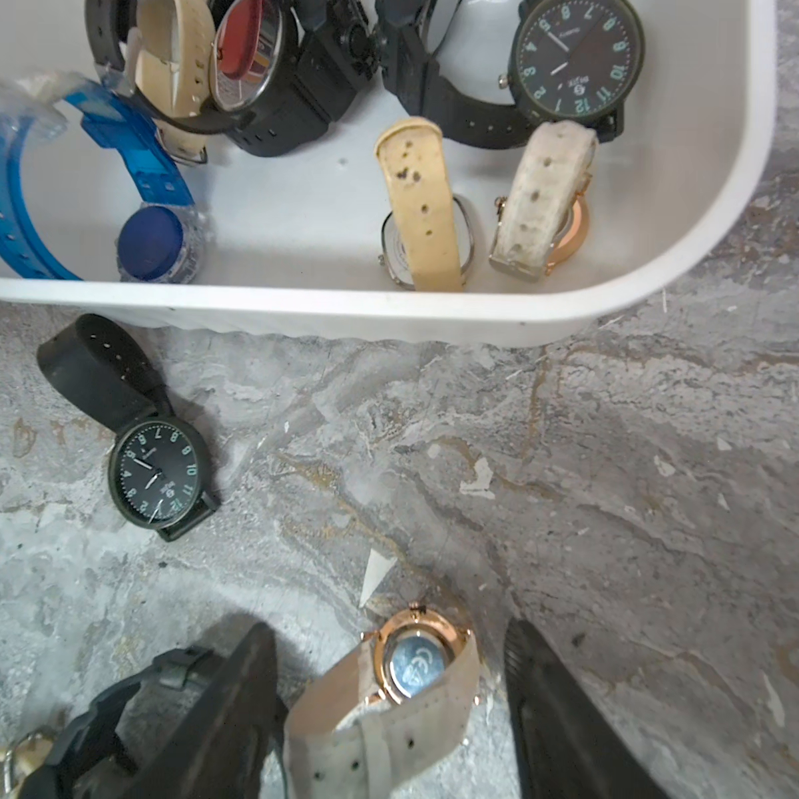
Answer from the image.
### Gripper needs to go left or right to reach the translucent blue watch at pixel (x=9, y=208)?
left

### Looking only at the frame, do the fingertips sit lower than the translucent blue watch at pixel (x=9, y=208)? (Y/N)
Y

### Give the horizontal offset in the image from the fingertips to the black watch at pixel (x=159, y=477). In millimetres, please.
left by 94 millimetres

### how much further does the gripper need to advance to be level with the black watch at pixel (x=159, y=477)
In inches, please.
~3.2 inches

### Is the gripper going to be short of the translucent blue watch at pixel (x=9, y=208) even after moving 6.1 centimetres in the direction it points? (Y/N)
Y

